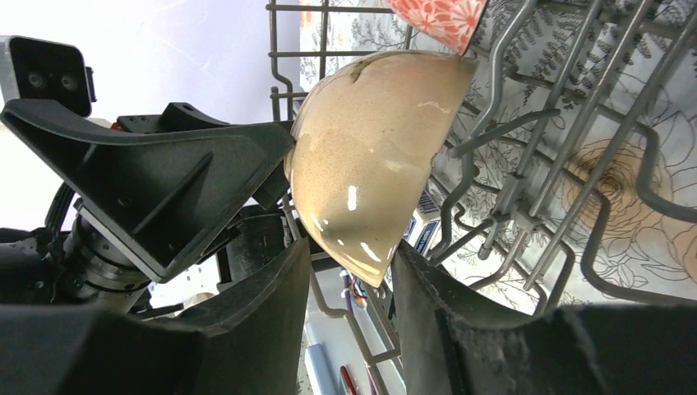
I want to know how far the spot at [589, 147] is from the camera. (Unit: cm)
Its depth is about 14.2cm.
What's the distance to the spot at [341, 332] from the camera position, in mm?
Its depth is about 546mm.
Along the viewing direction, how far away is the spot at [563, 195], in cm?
About 15.6cm from the camera.
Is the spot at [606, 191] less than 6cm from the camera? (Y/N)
N
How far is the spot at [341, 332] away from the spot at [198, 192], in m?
That's roughly 0.440m.
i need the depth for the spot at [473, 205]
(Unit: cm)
Maybe 21.3cm.
